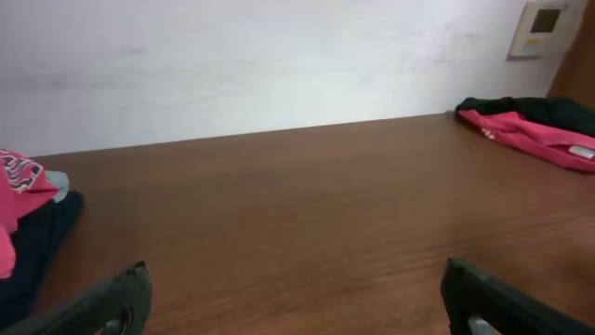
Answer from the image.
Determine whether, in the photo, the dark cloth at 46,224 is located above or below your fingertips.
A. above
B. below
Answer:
A. above
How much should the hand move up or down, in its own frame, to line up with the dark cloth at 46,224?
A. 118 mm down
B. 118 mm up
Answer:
A. 118 mm down
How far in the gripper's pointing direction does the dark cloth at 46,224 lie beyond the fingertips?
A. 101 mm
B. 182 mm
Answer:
B. 182 mm
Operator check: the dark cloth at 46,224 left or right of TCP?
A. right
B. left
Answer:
B. left
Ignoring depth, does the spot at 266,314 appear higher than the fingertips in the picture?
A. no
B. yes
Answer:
A. no
